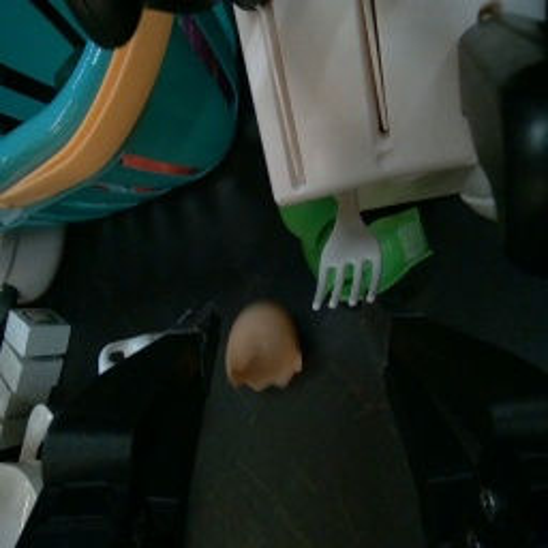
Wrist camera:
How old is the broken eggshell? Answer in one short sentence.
I can't tell the eggshell's age from the photo.
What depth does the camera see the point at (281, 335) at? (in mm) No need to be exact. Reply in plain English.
Estimated at 219 mm.
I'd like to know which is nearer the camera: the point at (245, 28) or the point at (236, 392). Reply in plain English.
Pretty sure it's the point at (245, 28).
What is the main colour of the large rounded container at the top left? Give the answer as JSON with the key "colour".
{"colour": "teal"}
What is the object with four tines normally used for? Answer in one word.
Eating
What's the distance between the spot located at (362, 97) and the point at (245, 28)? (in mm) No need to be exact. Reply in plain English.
Around 43 mm.
